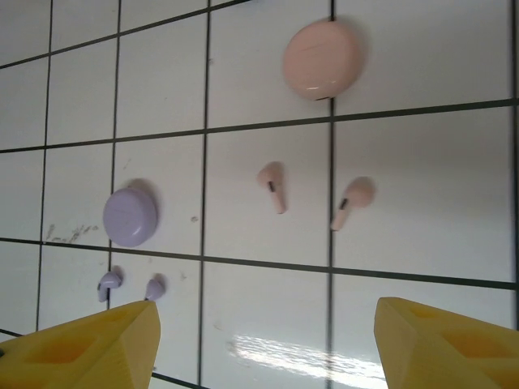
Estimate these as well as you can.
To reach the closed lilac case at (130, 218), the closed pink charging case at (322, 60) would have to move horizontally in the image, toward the left.
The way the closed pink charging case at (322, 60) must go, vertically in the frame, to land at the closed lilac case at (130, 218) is down.
